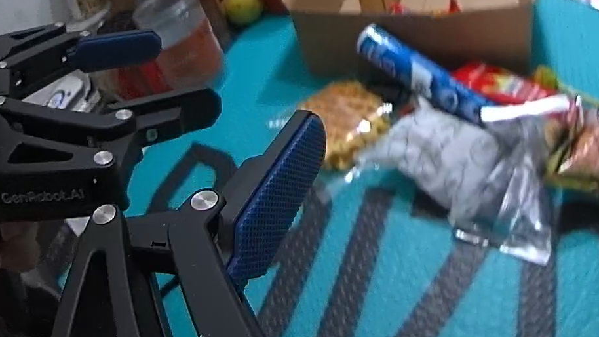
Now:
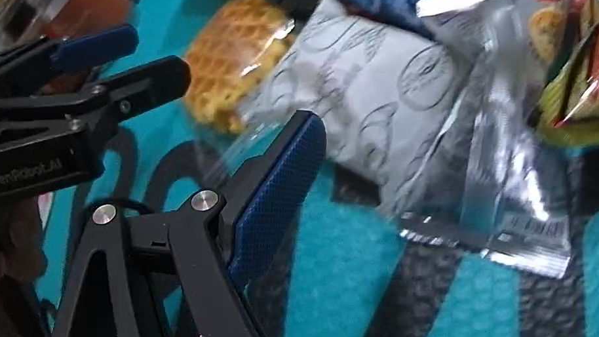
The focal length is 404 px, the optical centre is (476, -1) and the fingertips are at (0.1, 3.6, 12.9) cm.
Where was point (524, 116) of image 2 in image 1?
[537, 171]
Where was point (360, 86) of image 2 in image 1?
[449, 150]
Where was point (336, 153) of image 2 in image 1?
[428, 184]
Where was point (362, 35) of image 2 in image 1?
[450, 124]
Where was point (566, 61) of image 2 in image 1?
[560, 148]
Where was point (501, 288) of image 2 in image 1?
[510, 268]
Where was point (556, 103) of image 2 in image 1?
[553, 166]
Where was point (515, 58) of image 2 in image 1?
[536, 144]
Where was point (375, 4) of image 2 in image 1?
[453, 106]
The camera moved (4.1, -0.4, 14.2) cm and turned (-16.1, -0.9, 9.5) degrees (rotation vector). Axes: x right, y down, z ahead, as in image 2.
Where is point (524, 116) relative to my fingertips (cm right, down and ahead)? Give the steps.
In image 1: (537, 171)
Lens distortion: too large to triangulate
Depth by eye ≈ 12.6 cm
Right of the camera ≈ 1.5 cm
Down from the camera ≈ 3.8 cm
Offset = (right, down, depth) - fingertips = (1.5, 3.8, 12.6) - (0.1, 3.6, 12.9) = (1.4, 0.2, -0.3) cm
Between the fingers? yes
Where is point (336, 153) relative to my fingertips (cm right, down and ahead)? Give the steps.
In image 1: (428, 184)
Lens distortion: too large to triangulate
Depth by eye ≈ 14.2 cm
Right of the camera ≈ -5.4 cm
Down from the camera ≈ 6.0 cm
Offset = (right, down, depth) - fingertips = (-5.4, 6.0, 14.2) - (0.1, 3.6, 12.9) = (-5.5, 2.4, 1.3) cm
Between the fingers? no
